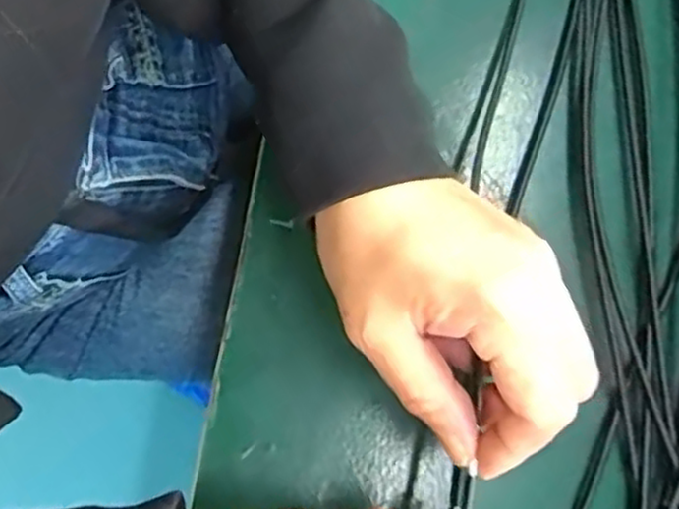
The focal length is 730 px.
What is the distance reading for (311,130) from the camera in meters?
0.26

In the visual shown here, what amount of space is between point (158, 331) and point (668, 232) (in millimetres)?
291

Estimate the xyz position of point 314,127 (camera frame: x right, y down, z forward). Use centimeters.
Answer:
(-0.9, -4.6, 25.4)

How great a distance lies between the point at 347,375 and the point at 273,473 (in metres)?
0.05

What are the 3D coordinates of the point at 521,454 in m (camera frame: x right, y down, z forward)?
(0.059, 0.065, 0.258)

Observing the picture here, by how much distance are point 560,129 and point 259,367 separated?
0.19 m

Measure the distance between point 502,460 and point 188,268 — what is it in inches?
9.86

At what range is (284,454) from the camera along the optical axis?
328 millimetres

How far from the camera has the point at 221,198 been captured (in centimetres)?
47.2

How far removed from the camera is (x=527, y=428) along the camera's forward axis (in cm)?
25.0

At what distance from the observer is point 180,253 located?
45.7cm

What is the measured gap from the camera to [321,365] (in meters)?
0.34

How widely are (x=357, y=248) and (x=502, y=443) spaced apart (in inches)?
3.19

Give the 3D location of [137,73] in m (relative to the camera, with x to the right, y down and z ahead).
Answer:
(-0.105, -0.094, 0.362)

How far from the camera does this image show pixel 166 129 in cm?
39.0

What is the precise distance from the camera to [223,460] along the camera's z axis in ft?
1.07

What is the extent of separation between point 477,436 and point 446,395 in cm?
2.0

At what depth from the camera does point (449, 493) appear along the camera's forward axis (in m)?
0.33
